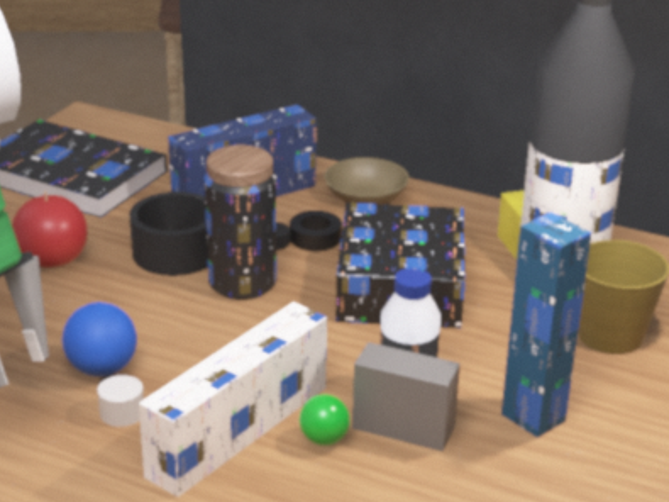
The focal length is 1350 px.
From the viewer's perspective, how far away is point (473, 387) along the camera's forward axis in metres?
1.214

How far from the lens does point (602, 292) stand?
4.011 ft

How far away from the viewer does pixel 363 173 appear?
5.063ft

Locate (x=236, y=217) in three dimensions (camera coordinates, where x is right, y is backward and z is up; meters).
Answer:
(-0.093, -1.279, 0.031)

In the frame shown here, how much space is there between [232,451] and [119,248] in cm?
36.9

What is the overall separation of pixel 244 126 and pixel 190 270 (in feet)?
0.634

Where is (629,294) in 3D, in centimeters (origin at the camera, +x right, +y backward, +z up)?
(26.4, -121.5, -3.9)

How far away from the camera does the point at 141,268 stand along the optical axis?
4.531 feet

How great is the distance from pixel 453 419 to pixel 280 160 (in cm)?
45.6

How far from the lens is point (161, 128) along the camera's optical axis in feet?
5.471

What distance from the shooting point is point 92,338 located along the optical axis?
1178 mm

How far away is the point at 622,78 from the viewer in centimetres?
122.4

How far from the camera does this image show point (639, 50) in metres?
1.667

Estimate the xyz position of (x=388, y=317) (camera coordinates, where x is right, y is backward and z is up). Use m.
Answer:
(0.046, -1.144, -0.057)

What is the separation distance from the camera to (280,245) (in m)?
1.414
